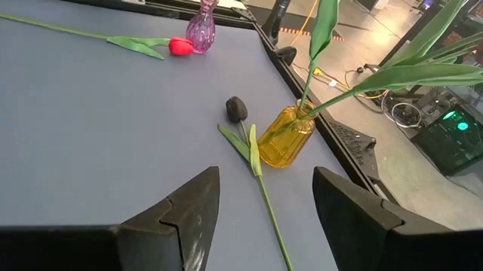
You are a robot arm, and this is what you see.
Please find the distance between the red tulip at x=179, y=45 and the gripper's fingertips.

44.8 centimetres.

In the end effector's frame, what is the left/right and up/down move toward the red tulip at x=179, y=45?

14.2 centimetres to the left and 5.6 centimetres up.

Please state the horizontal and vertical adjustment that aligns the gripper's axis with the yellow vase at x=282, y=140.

4.6 centimetres to the right and 8.1 centimetres down.

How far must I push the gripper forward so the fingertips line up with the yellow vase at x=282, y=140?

25.2 centimetres.

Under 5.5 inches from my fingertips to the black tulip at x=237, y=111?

No.

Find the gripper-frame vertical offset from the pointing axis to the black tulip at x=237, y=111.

5.0 centimetres down.

